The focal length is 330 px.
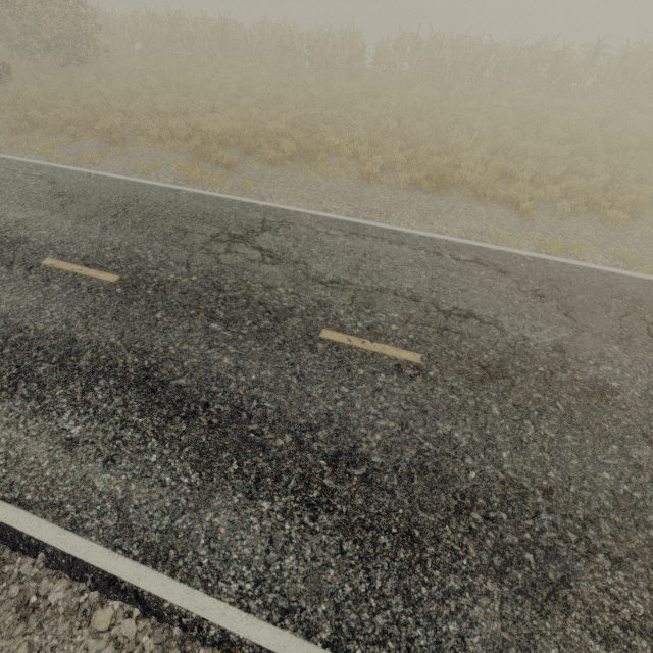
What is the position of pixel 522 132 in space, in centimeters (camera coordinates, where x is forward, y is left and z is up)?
(1173, -705, 698)

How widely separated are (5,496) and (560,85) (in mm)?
21508

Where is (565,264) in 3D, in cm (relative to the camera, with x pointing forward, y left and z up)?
(680, -498, 129)

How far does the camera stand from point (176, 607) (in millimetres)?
3303

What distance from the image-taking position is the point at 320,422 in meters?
4.43

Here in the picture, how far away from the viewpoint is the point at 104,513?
3791mm

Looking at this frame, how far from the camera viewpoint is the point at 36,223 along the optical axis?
7.38 m

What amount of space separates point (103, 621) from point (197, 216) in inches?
282

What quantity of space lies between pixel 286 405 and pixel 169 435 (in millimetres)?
1570

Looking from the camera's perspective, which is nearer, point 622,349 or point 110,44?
point 622,349

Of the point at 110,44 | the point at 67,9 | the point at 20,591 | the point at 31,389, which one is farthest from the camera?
the point at 110,44

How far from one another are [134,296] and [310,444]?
4.23m

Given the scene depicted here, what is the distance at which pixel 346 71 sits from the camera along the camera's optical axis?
16250mm

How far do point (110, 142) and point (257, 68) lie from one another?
9647mm

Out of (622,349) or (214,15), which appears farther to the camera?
(214,15)

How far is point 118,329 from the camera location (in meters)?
5.44

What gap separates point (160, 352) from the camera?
16.9ft

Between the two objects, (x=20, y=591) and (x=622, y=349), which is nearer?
(x=20, y=591)

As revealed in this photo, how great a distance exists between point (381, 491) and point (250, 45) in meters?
21.1

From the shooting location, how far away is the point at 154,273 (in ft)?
20.7

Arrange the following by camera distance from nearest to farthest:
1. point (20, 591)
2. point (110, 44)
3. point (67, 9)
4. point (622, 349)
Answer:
1. point (20, 591)
2. point (622, 349)
3. point (67, 9)
4. point (110, 44)

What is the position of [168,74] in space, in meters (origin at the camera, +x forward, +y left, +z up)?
(15.89, 7.67, 12.24)

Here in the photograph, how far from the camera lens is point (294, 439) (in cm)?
430
